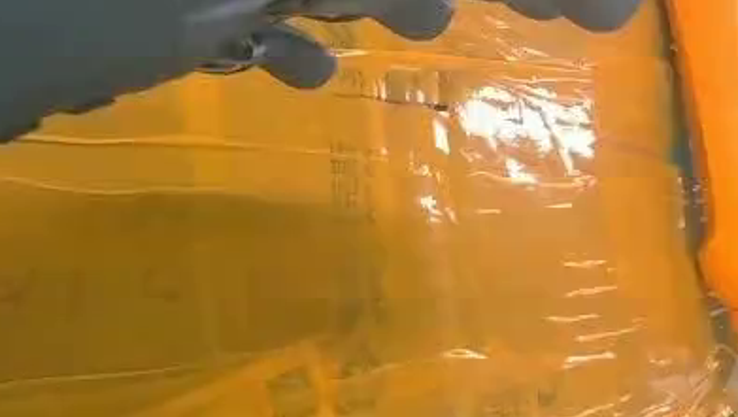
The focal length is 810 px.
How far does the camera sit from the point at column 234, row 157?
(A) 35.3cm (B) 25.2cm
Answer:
B
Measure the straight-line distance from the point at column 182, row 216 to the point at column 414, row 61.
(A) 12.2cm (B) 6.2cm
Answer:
A
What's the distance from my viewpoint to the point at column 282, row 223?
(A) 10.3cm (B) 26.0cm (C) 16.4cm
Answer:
B
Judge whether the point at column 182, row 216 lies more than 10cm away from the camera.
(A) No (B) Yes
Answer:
B
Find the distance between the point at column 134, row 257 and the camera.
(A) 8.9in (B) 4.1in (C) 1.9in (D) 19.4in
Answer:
A
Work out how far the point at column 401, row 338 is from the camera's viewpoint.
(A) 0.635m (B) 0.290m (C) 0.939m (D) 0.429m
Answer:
B
